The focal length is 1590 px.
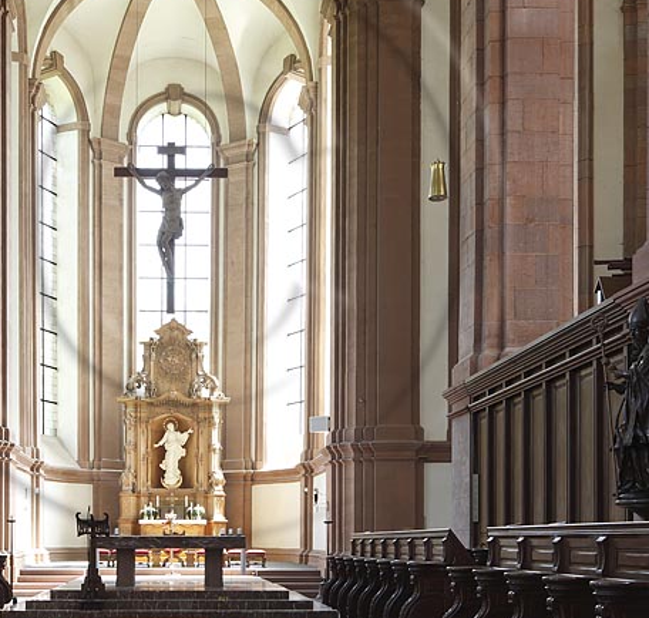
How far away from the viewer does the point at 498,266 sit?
41.5ft

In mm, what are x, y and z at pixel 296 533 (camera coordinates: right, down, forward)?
(-537, 4211, 30212)

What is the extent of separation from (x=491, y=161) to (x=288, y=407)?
63.3ft

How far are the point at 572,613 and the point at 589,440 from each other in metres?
3.59

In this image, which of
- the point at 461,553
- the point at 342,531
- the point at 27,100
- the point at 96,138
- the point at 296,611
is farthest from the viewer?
the point at 96,138

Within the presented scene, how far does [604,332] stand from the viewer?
9358mm

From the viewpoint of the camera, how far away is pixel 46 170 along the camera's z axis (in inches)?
1235

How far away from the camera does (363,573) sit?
14.0 meters

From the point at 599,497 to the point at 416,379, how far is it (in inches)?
426

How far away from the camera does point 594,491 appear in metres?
10.1

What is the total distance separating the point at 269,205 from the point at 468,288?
19331 millimetres

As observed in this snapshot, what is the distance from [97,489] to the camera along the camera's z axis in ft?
103

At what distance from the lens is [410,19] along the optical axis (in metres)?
21.0

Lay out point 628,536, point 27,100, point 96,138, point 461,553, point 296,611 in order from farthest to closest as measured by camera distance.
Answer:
point 96,138, point 27,100, point 296,611, point 461,553, point 628,536

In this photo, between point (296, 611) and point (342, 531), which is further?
point (342, 531)

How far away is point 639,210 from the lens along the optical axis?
19.8m

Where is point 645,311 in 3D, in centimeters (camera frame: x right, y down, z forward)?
(165, 1, 837)

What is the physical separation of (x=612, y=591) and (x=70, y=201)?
27.0 metres

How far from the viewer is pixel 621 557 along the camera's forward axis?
6484 millimetres

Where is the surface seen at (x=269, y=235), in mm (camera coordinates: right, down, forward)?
(-1112, -1484, 32171)

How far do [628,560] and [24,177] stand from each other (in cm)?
2273

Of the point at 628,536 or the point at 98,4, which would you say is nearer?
the point at 628,536
